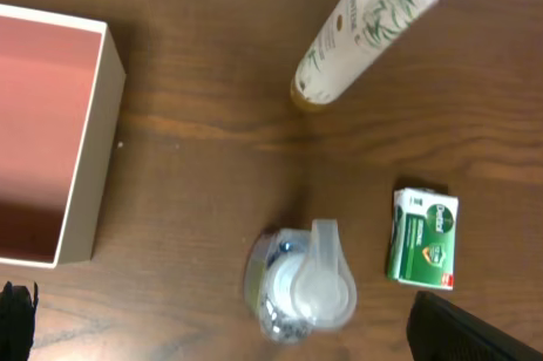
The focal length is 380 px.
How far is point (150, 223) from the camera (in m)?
0.361
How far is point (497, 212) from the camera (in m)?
0.386
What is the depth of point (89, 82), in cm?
38.0
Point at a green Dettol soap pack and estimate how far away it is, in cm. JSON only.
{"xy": [422, 247], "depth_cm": 34.4}
